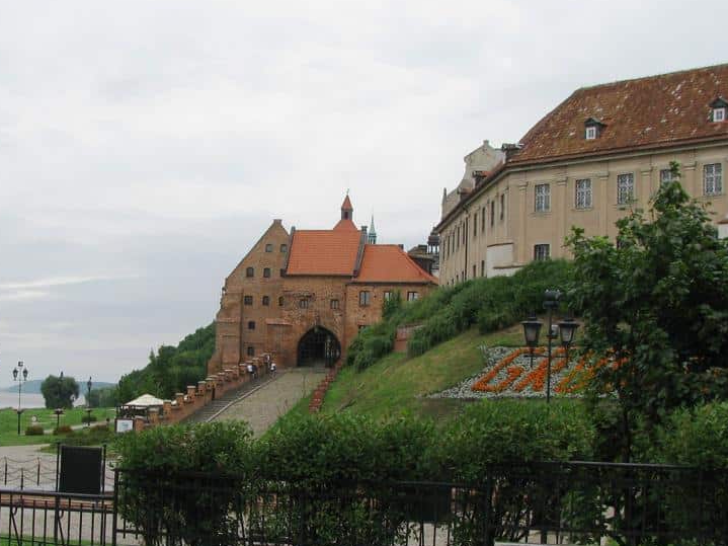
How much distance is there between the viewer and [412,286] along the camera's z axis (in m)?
73.6

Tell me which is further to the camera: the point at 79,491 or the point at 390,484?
the point at 79,491

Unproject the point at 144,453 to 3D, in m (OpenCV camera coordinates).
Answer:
(-2.65, 2.17, 11.78)

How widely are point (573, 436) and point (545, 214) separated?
36.2 m

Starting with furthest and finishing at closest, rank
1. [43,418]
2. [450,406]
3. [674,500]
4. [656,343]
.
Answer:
1. [43,418]
2. [450,406]
3. [656,343]
4. [674,500]

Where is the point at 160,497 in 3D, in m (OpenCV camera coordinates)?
(-2.45, 2.71, 11.78)

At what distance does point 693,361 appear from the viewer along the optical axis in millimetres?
14539

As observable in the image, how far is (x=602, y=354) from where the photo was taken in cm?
1507

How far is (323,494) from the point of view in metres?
11.4

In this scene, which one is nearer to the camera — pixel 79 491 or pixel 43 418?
pixel 79 491

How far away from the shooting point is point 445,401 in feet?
112

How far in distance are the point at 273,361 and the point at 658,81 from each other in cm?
3958

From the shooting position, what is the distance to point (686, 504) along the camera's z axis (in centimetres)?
1088

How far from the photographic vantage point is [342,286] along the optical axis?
255ft

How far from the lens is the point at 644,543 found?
11.1 meters

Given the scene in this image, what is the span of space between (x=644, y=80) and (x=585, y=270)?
34.6m

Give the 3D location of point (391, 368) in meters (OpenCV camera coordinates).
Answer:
(1.24, 4.33, 44.64)

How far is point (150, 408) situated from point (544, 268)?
20578 millimetres

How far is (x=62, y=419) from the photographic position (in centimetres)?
6965

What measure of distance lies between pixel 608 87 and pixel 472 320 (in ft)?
47.4

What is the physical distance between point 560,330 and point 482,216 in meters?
34.0

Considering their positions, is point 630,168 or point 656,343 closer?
point 656,343

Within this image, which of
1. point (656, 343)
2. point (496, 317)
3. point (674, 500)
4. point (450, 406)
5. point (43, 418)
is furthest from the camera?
point (43, 418)
